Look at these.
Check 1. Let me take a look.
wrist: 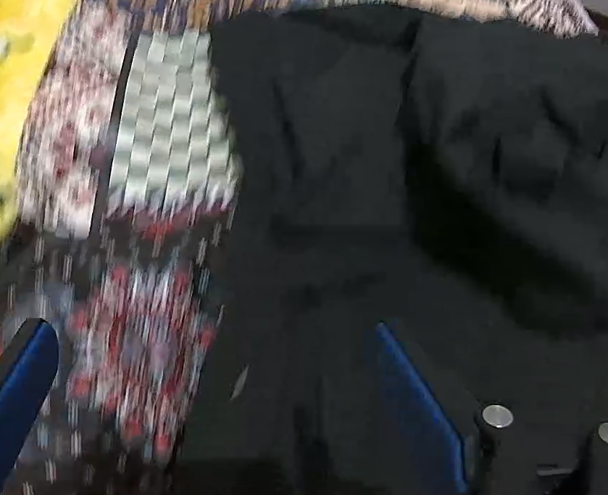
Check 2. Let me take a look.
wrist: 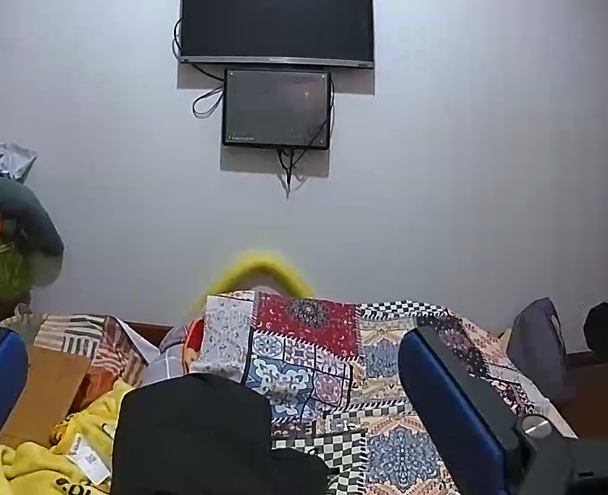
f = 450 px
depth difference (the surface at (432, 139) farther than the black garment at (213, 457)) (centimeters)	116.6
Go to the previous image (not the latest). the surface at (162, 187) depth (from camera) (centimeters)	30.2
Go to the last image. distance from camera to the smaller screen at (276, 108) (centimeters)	154.9
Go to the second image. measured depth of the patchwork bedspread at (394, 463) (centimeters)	57.1
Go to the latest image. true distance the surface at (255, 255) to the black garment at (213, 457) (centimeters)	126.2
